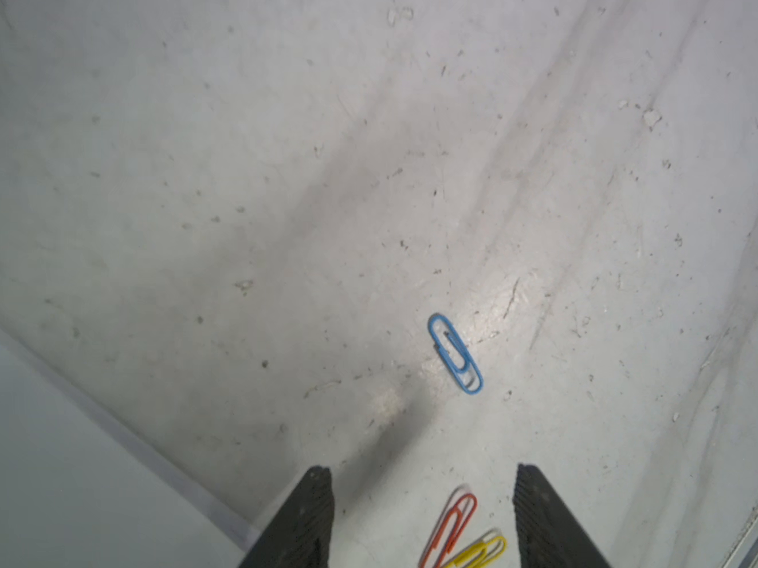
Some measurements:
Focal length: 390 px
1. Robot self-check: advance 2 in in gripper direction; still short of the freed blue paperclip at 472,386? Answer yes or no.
no
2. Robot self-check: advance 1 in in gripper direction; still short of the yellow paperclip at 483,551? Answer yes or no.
no
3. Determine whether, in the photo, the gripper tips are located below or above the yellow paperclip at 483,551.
The gripper tips appear above the yellow paperclip at 483,551 in the photo.
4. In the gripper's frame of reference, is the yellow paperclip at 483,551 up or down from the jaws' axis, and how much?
Move 2.0 in down.
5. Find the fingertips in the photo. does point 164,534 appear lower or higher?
Point 164,534 is lower in the photo.
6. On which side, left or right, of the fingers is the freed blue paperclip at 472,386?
The freed blue paperclip at 472,386? right.
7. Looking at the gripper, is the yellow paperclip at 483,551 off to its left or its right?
Right, as far as I can tell.
